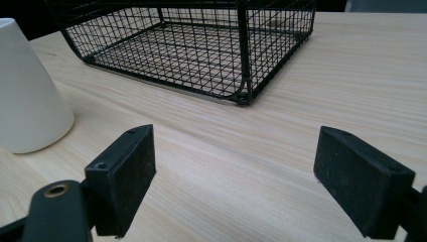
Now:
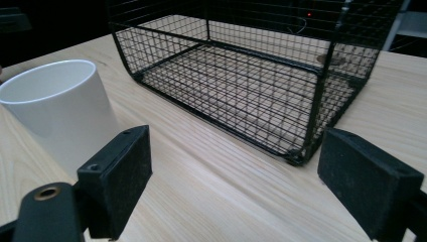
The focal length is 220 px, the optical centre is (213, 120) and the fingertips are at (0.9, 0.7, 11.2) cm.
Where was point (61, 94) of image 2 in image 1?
out of view
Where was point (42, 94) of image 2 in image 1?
out of view
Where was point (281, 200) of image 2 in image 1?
[229, 135]
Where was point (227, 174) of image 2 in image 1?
[175, 124]
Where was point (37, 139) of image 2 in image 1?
out of view
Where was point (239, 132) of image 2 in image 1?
[187, 86]
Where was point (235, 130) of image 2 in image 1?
[183, 85]
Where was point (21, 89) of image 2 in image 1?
out of view
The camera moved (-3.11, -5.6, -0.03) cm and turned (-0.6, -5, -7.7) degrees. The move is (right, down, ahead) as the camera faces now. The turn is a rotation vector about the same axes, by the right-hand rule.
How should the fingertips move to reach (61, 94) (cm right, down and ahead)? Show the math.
In image 1: out of view, so can't triangulate
Depth by eye: about 15.7 cm
Right of the camera: about -11.0 cm
Down from the camera: about -1.9 cm
Offset = (right, down, depth) - fingertips = (-11.0, -1.9, 15.7) - (0.9, 0.7, 11.2) = (-11.9, -2.6, 4.5) cm
Between the fingers? no
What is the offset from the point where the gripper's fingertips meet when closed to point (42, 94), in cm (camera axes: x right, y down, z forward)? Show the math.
In image 1: out of view, so can't triangulate
Depth by eye: about 20.5 cm
Right of the camera: about -16.1 cm
Down from the camera: about -2.5 cm
Offset = (right, down, depth) - fingertips = (-16.1, -2.5, 20.5) - (0.9, 0.7, 11.2) = (-17.0, -3.2, 9.3) cm
Between the fingers? no
